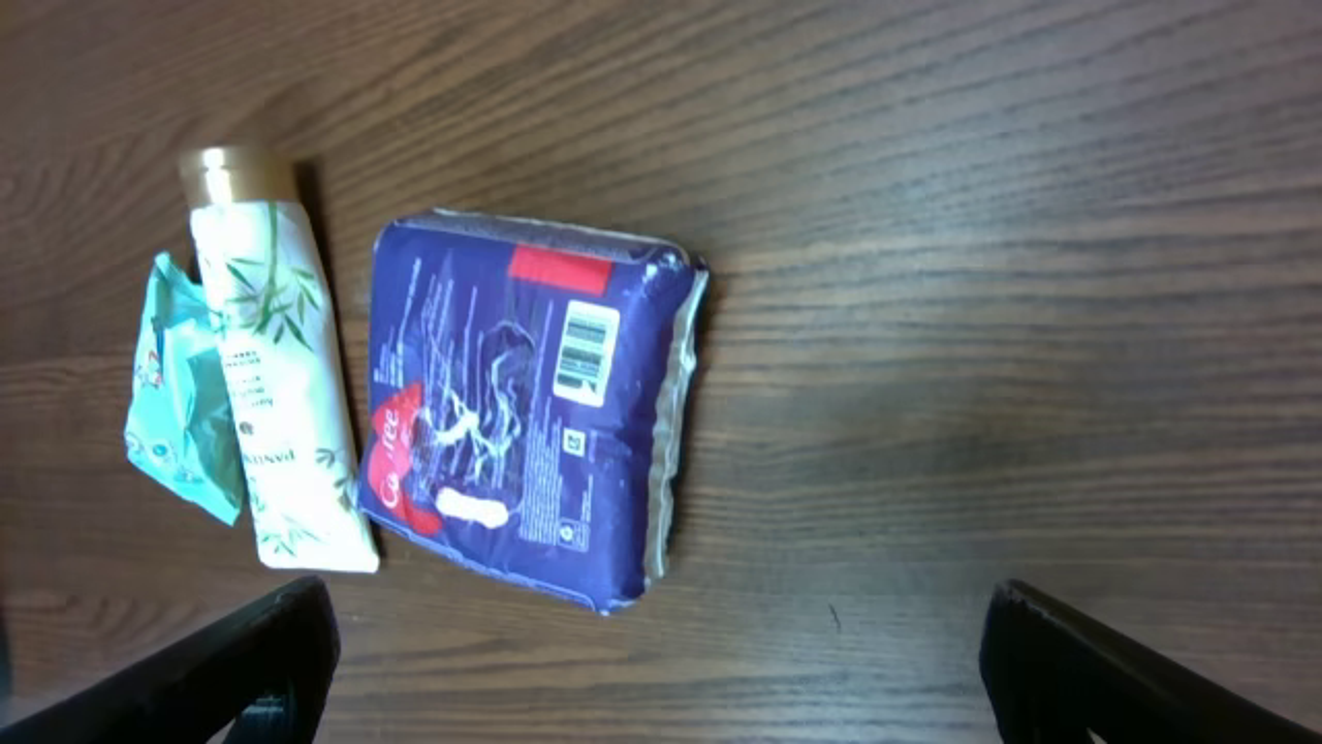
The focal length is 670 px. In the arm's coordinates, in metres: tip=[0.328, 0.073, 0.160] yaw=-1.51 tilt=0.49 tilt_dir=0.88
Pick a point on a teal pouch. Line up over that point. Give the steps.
Teal pouch: pixel (180, 443)
Where the gripper would land: (822, 418)
Offset right in the image ≈ -0.322 m
Offset up in the image ≈ -0.029 m
Image right, in the arm's axes = (cos(yaw), sin(yaw)) = (cos(-1.51), sin(-1.51)) = (0.061, -0.998)
Image up, in the arm's axes = (-sin(yaw), cos(yaw)) = (0.998, 0.061)
Move = offset right * image right + offset up * image up = -0.322 * (0.061, -0.998) + (-0.029) * (0.998, 0.061) = (-0.049, 0.320) m
Target = tip + move = (0.328, 0.073) + (-0.049, 0.320) = (0.279, 0.393) m
Length of the move = sqrt((-0.049)^2 + 0.320^2) = 0.324 m
Already lined up (within 0.02 m)? 0.324 >= 0.02, so no
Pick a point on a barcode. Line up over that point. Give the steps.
Barcode: pixel (589, 319)
Where the gripper would land: (822, 418)
Offset right in the image ≈ -0.070 m
Offset up in the image ≈ 0.038 m
Image right, in the arm's axes = (cos(yaw), sin(yaw)) = (cos(-1.51), sin(-1.51)) = (0.061, -0.998)
Image up, in the arm's axes = (-sin(yaw), cos(yaw)) = (0.998, 0.061)
Move = offset right * image right + offset up * image up = -0.070 * (0.061, -0.998) + 0.038 * (0.998, 0.061) = (0.034, 0.072) m
Target = tip + move = (0.328, 0.073) + (0.034, 0.072) = (0.362, 0.145) m
Length of the move = sqrt(0.034^2 + 0.072^2) = 0.080 m
Already lined up (within 0.02 m)? 0.080 >= 0.02, so no
